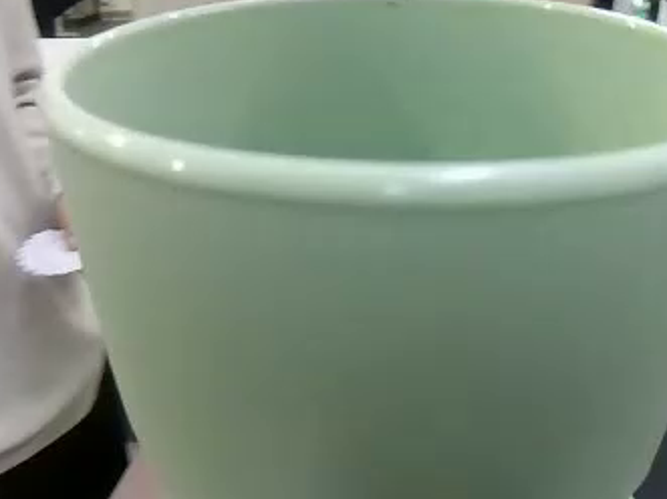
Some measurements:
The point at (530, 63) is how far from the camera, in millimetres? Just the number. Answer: 104
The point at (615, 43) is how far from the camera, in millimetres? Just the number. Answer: 93
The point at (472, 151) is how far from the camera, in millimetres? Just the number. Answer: 113
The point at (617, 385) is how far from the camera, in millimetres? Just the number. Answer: 60
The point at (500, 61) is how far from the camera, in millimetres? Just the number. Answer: 107
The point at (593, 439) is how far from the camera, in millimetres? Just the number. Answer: 64
